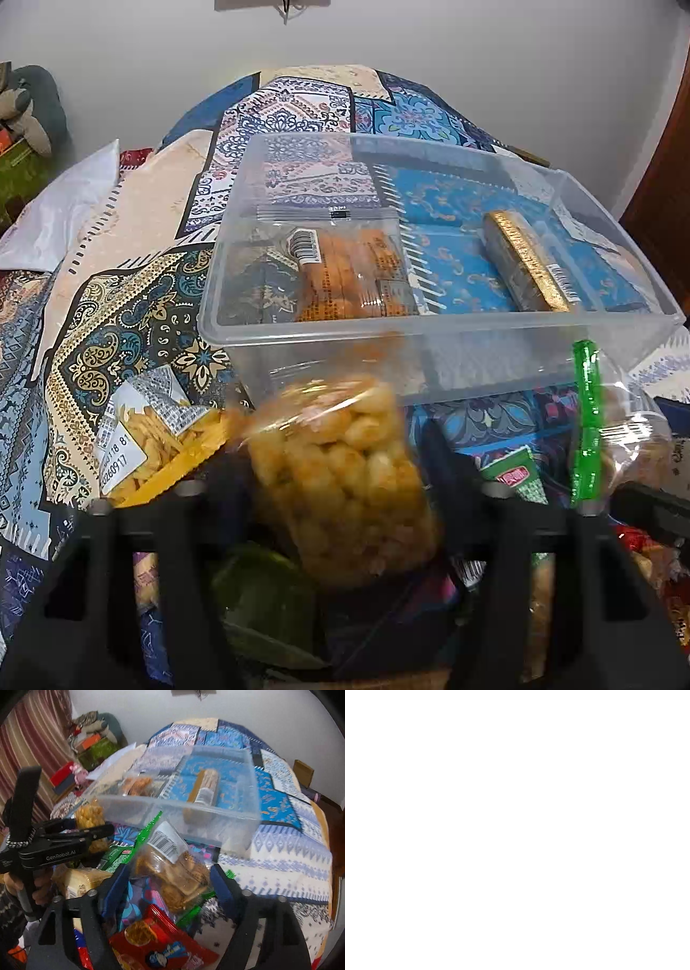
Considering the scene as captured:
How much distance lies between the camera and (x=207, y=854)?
0.161 meters

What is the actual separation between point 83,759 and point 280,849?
1869mm

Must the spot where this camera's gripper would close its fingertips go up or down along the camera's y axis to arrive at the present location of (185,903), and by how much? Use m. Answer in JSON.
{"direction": "down", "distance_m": 0.026}

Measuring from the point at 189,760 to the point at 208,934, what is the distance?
339mm

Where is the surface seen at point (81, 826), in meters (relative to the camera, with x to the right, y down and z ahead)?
(-0.134, -0.011, 0.174)

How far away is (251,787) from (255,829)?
1.77 inches

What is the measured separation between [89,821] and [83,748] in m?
1.475

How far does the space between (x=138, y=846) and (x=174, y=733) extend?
46.6 centimetres

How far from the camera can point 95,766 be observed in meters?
1.293

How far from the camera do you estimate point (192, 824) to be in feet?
0.464

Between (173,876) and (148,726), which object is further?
(148,726)

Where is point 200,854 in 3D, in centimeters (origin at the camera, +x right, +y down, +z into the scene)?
(3.9, 2.7, 16.2)

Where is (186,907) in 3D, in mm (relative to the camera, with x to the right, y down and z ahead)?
(17, 67, 107)

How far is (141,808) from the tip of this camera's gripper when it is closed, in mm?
76

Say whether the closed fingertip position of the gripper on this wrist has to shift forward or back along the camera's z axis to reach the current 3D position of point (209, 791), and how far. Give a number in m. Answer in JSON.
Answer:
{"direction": "forward", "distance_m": 0.043}

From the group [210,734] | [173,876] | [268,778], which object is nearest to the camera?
[173,876]

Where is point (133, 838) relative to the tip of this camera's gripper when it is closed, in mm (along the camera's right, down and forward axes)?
(-54, -28, 66)

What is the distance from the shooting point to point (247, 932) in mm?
41

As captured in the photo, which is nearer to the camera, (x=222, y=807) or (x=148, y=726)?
(x=222, y=807)

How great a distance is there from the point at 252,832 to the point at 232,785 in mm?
153

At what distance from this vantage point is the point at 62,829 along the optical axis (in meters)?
0.164

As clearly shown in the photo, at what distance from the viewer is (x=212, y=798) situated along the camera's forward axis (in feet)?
0.556

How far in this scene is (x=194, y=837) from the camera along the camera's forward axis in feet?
0.537

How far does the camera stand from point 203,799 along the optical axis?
0.536ft

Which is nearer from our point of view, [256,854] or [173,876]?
[173,876]

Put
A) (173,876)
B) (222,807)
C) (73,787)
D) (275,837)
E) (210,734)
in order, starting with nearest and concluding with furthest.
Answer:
(173,876)
(275,837)
(222,807)
(210,734)
(73,787)

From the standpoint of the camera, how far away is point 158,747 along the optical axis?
403 mm
